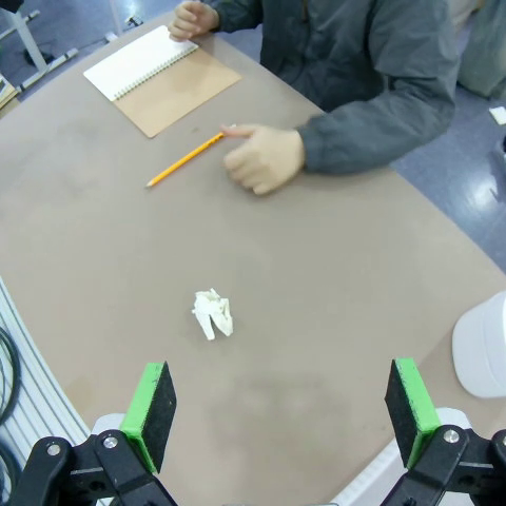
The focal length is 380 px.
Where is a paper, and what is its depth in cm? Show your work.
Position in the image: (210, 308)
Edge pixels: (196, 318), (229, 310)
Size in pixels = sqrt((229 - 196)^2 + (318 - 310)^2) = 34 px
Physical size: about 4.3 cm
Distance from the camera = focal length * physical size / size in pixels = 380 * 4.3 / 34 = 48.1 cm
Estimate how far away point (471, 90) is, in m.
1.90
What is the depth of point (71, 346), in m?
0.47
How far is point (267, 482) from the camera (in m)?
0.42
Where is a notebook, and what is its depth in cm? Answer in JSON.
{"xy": [154, 52], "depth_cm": 67.3}
